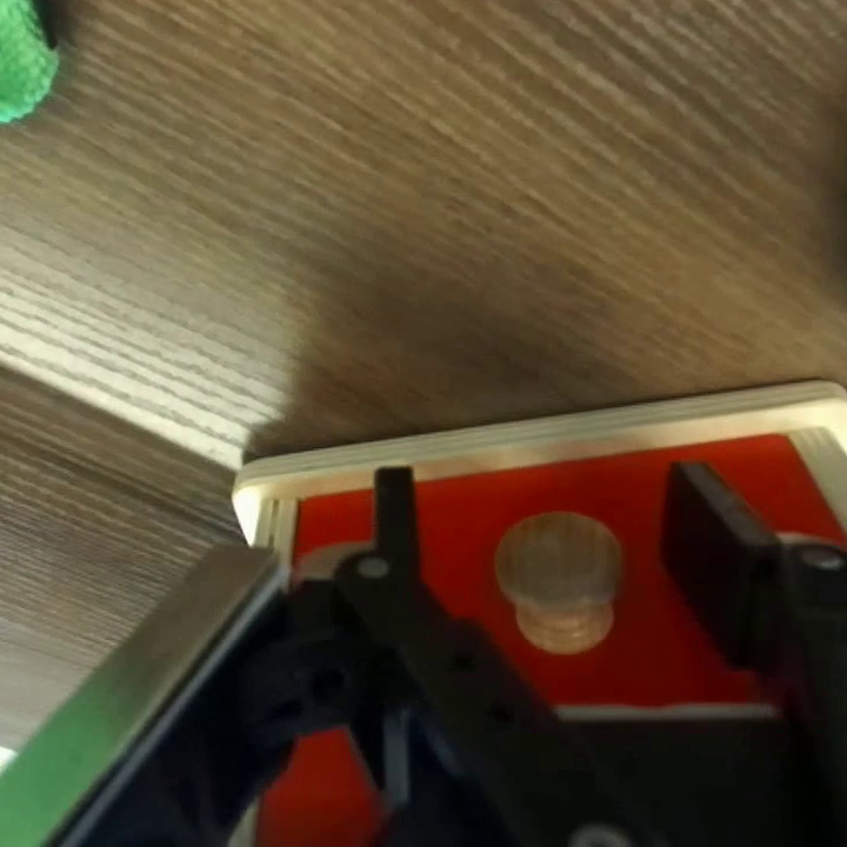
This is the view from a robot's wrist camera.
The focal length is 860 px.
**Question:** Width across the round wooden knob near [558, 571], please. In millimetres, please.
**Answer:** 25 mm

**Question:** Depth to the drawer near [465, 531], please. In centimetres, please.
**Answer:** 19.3 cm

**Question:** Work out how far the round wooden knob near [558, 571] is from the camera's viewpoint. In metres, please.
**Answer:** 0.176 m

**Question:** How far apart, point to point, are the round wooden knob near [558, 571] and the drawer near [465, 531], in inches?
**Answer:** 1.0 in

